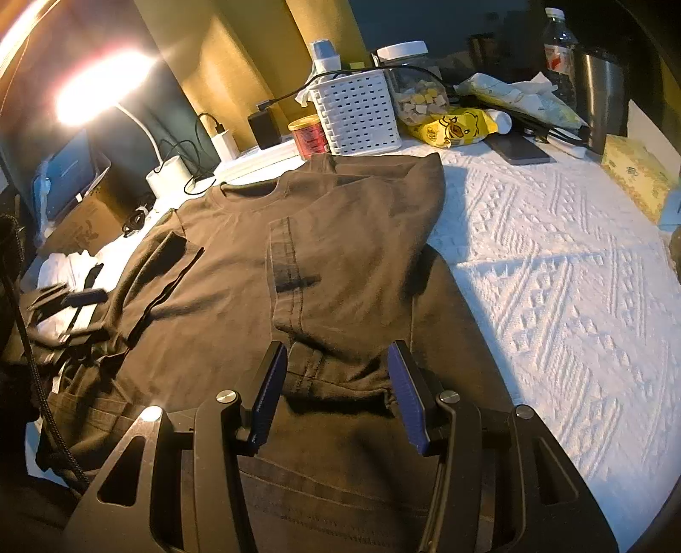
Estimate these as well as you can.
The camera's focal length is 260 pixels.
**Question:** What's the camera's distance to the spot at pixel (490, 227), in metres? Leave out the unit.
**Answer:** 0.174

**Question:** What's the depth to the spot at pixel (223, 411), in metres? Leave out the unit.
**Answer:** 0.067

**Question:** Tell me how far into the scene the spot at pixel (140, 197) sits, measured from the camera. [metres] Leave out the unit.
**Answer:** 0.485

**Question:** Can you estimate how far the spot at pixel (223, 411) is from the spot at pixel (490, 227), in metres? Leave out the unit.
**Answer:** 0.203

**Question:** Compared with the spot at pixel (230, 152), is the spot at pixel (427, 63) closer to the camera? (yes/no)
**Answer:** yes

